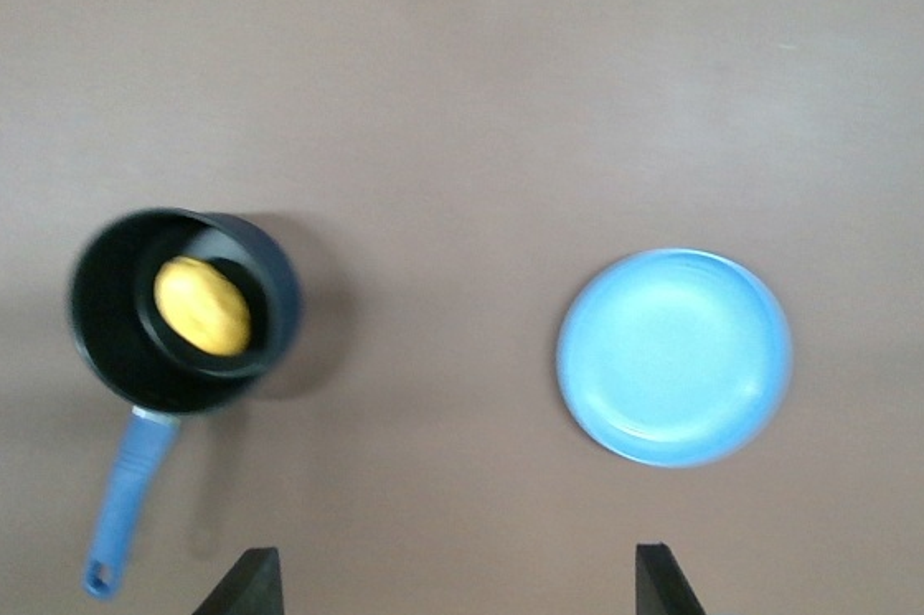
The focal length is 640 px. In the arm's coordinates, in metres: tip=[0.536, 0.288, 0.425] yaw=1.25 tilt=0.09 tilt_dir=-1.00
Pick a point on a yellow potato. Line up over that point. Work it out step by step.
Yellow potato: at (202, 305)
Going straight down, the gripper lands at: (509, 306)
Offset right in the picture ≈ -0.254 m
Offset up in the picture ≈ 0.012 m
Picture right, in the arm's axes = (cos(yaw), sin(yaw)) = (cos(1.25), sin(1.25)) = (0.315, 0.949)
Picture up, in the arm's axes = (-sin(yaw), cos(yaw)) = (-0.949, 0.315)
Move = offset right × picture right + offset up × picture up = -0.254 × (0.315, 0.949) + 0.012 × (-0.949, 0.315) = (-0.091, -0.237) m
Goal = tip + move = (0.536, 0.288) + (-0.091, -0.237) = (0.445, 0.051) m
Distance to move = √((-0.091)² + (-0.237)²) = 0.254 m
Already lined up (within 0.02 m)? 0.254 ≥ 0.02, so no
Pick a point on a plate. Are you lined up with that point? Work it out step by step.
Plate: at (674, 360)
Going straight down, the gripper lands at: (509, 306)
Offset right in the picture ≈ 0.149 m
Offset up in the picture ≈ -0.051 m
Picture right, in the arm's axes = (cos(yaw), sin(yaw)) = (cos(1.25), sin(1.25)) = (0.315, 0.949)
Picture up, in the arm's axes = (-sin(yaw), cos(yaw)) = (-0.949, 0.315)
Move = offset right × picture right + offset up × picture up = 0.149 × (0.315, 0.949) + (-0.051) × (-0.949, 0.315) = (0.095, 0.125) m
Goal = tip + move = (0.536, 0.288) + (0.095, 0.125) = (0.631, 0.413) m
Distance to move = √(0.095² + 0.125²) = 0.157 m
Lined up (within 0.02 m)? 0.157 ≥ 0.02, so no
